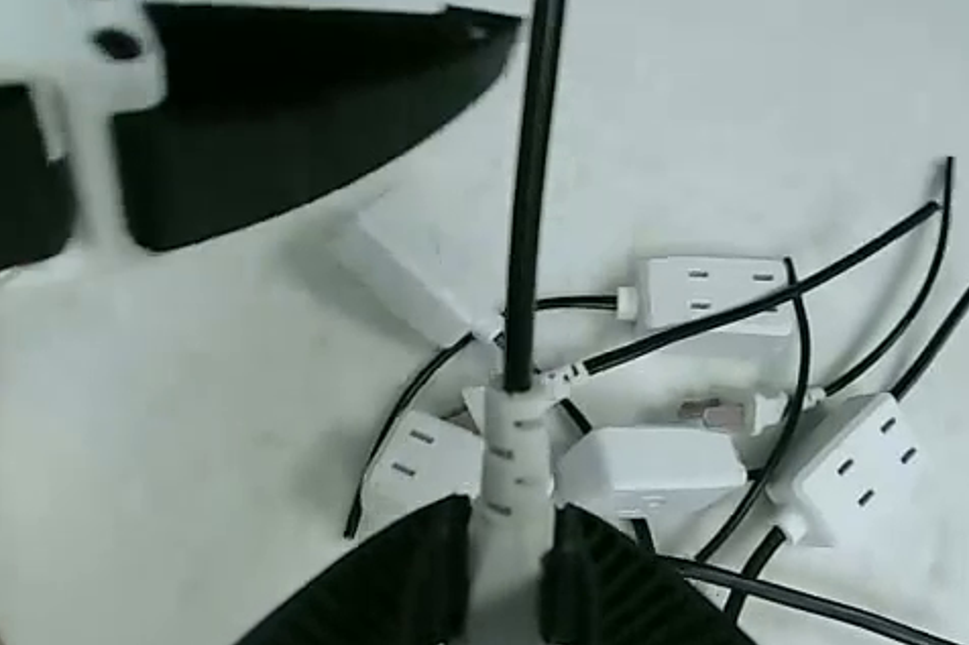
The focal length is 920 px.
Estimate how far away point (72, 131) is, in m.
0.104
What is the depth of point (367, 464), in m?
0.283
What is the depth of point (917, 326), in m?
0.337
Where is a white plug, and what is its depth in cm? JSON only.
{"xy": [625, 473], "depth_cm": 25.7}
